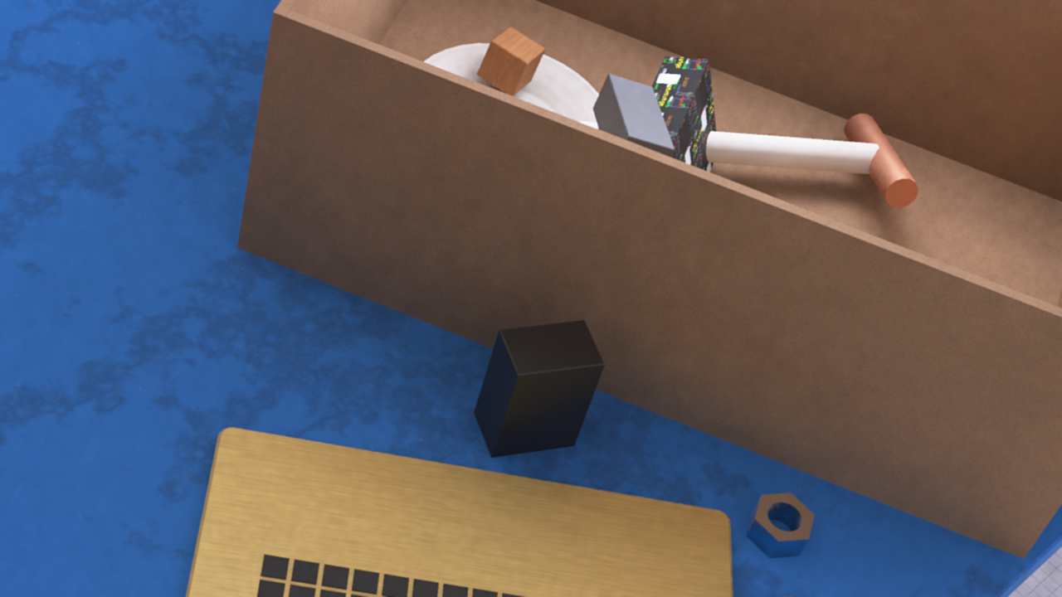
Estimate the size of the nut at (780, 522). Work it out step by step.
Physical span ≈ 4.7 cm
Endpoints: (771, 557), (789, 493)
Span in pixels = √((789 − 771)² + (557 − 493)²) = 66 px
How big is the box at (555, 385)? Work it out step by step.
Physical span ≈ 8.5 cm
Endpoints: (478, 395), (597, 381)
Span in pixels = √((597 − 478)² + (395 − 381)²) = 120 px
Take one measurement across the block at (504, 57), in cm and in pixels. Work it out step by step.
Physical span ≈ 4.2 cm
Endpoints: (488, 47), (533, 75)
Span in pixels = √((533 − 488)² + (75 − 47)²) = 53 px
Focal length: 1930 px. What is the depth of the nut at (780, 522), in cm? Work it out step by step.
Distance from the camera = focal length × physical span / span in pixels = 1930 × 4.7 / 66 = 137.4 cm
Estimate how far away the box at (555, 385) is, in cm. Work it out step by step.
Distance from the camera = focal length × physical span / span in pixels = 1930 × 8.5 / 120 = 136.7 cm
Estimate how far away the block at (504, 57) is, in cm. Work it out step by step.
Distance from the camera = focal length × physical span / span in pixels = 1930 × 4.2 / 53 = 152.9 cm
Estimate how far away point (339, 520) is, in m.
1.237
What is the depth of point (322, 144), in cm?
130.0
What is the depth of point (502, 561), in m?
1.242
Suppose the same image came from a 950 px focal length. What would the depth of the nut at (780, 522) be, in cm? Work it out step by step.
Distance from the camera = focal length × physical span / span in pixels = 950 × 4.7 / 66 = 67.7 cm
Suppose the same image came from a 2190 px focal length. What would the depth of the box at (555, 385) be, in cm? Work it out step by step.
Distance from the camera = focal length × physical span / span in pixels = 2190 × 8.5 / 120 = 155.1 cm
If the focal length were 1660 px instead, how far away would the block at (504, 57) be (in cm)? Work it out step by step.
Distance from the camera = focal length × physical span / span in pixels = 1660 × 4.2 / 53 = 131.5 cm
